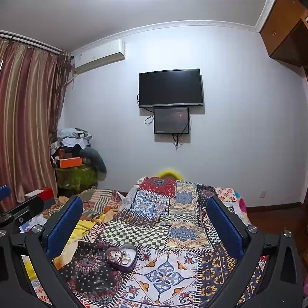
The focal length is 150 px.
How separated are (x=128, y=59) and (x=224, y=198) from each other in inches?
75.97

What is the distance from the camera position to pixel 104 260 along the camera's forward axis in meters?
0.357

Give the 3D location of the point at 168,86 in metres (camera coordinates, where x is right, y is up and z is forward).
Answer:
(0.177, 0.766, 1.529)

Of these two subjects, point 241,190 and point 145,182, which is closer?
point 145,182

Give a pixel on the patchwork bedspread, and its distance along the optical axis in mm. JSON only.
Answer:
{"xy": [171, 237], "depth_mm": 476}

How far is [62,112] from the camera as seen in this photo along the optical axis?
2010 millimetres

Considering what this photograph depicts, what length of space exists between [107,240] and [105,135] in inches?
63.30

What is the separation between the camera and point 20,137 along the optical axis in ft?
4.072

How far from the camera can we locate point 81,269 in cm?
29.5

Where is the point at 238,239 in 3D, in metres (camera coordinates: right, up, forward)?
(0.051, -0.050, 0.066)

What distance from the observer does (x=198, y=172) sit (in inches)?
65.06

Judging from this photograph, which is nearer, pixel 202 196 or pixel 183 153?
pixel 202 196

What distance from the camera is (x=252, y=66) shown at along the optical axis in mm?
1281

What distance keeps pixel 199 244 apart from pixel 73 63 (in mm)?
2800

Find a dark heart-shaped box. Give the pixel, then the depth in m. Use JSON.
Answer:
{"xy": [121, 257], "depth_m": 0.358}

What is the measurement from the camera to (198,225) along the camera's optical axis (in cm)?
63.8

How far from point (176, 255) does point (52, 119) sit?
228.7 centimetres

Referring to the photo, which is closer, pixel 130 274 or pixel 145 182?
pixel 130 274

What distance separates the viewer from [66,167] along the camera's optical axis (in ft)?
4.894
